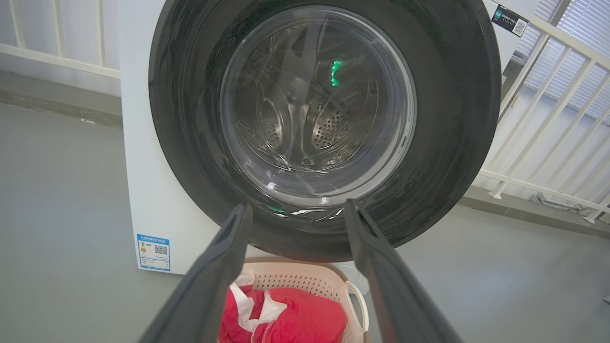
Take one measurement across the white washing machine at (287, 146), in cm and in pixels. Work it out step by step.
True size ~ 52.5 cm
Edge pixels: (125, 146), (488, 146)
Size in pixels = 488 - 125 = 363 px
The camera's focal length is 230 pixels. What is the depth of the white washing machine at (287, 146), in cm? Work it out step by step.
Distance from the camera = focal length * true size / size in pixels = 230 * 52.5 / 363 = 33.3 cm
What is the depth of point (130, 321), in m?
0.42
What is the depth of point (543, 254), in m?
1.05
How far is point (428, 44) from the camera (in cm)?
29.4
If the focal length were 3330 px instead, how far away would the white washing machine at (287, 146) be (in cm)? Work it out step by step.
Distance from the camera = focal length * true size / size in pixels = 3330 * 52.5 / 363 = 481.6 cm
